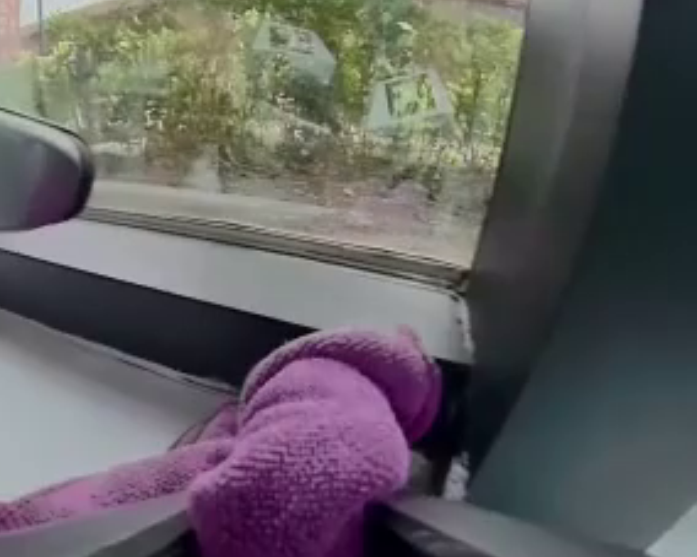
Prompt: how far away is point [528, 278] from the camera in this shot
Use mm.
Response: Somewhere near 104 millimeters.

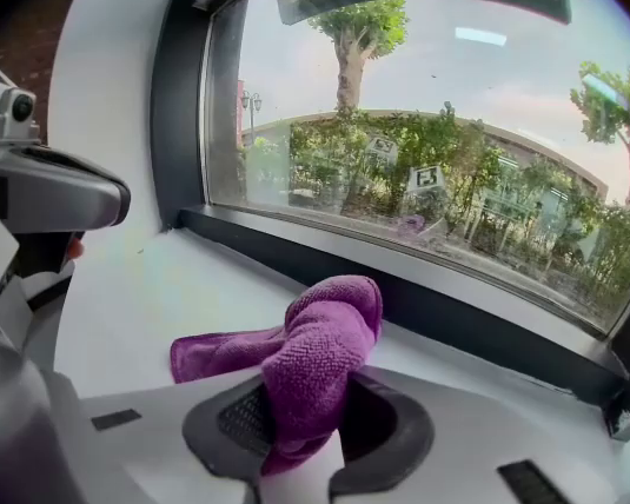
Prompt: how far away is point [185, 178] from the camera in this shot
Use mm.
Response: Somewhere near 356 millimeters.

